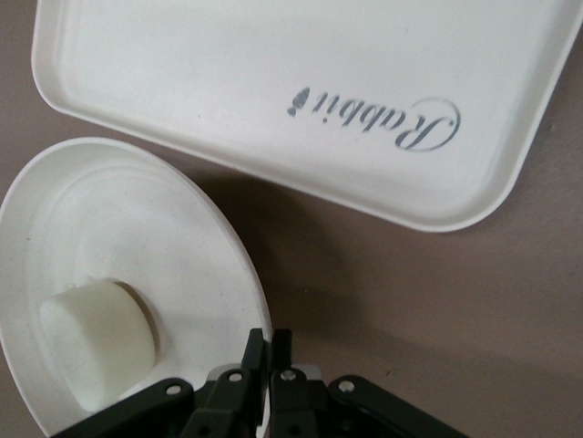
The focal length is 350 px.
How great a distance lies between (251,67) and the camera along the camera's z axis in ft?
0.653

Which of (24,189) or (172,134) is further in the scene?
(172,134)

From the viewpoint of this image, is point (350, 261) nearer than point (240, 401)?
No

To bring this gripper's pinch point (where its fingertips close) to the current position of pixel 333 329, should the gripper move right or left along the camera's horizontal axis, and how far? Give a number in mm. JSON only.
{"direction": "right", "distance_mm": 34}

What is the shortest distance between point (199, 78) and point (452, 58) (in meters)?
0.140

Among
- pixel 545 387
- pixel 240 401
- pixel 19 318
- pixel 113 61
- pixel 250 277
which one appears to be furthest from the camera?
pixel 113 61

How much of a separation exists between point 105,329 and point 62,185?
7.9 cm

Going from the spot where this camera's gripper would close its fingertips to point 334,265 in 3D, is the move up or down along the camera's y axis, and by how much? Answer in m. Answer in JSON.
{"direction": "up", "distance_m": 0.034}

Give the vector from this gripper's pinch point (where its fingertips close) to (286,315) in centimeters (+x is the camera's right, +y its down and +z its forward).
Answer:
(0.6, -0.3, 4.7)

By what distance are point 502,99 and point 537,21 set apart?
0.035 metres

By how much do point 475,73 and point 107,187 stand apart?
0.190m

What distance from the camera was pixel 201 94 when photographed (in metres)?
0.211

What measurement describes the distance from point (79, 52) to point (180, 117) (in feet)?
0.318

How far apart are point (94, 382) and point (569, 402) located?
0.231 metres

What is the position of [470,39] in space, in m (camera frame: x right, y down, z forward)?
(0.083, -0.085, 0.164)

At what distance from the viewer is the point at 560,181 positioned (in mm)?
160

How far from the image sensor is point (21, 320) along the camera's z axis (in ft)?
0.645

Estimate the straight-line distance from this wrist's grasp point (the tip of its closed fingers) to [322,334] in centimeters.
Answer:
5.0

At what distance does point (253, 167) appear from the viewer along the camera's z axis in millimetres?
203

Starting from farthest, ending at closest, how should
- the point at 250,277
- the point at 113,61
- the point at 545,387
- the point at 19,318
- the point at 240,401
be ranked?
the point at 113,61
the point at 19,318
the point at 545,387
the point at 250,277
the point at 240,401

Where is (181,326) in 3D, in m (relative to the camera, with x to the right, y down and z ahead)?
(-0.062, 0.059, 0.195)

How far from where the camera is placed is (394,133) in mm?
178

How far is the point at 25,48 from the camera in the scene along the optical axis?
261 mm

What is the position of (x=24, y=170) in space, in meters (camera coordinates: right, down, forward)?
(-0.130, -0.024, 0.168)

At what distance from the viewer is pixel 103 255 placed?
0.661 feet

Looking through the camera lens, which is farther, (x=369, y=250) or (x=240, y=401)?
(x=369, y=250)

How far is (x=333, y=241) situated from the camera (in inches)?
7.77
